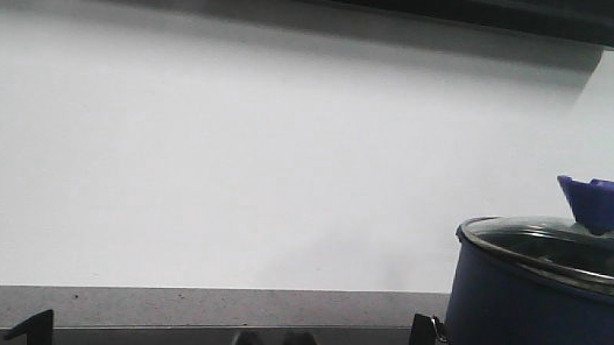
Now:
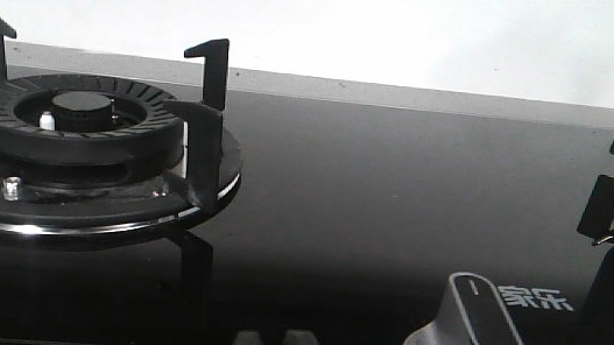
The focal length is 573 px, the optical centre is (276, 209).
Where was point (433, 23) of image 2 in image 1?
[260, 236]
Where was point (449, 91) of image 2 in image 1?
[280, 290]
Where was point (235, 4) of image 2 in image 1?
[72, 231]
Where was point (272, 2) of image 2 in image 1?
[108, 228]
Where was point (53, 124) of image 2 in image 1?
out of view
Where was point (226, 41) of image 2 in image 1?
[49, 314]
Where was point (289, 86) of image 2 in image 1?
[128, 307]
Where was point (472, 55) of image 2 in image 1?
[296, 259]
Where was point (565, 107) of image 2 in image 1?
[380, 298]
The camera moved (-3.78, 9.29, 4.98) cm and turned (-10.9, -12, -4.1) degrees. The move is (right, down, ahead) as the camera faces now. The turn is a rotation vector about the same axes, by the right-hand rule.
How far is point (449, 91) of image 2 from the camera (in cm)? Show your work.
Match in image 1: (280, 290)
Lens distortion: small
Without the rotation = (280, 290) rotated by (10.9, 12, 4.1) degrees = (400, 185)
Shift in y = 185 - 91 = 94 px
Pixels from centre = 185 - 209 = -24 px
Depth = (focal length * move down - pixels from centre * move ahead) / shift = (573 * 9.29 - (-24) * 4.98) / 94 = (5323.17 - (-119.52)) / 94 = 5442.69 / 94 = 57.9 cm
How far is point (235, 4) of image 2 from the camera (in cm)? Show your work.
Match in image 1: (72, 231)
Lens distortion: small
Without the rotation = (72, 231) rotated by (10.9, 12, 4.1) degrees = (201, 113)
Shift in y = 113 - 4 = 109 px
Pixels from centre = 113 - 209 = -96 px
Depth = (focal length * move down - pixels from centre * move ahead) / shift = (573 * 9.29 - (-96) * 4.98) / 109 = (5323.17 - (-478.08)) / 109 = 5801.25 / 109 = 53.2 cm
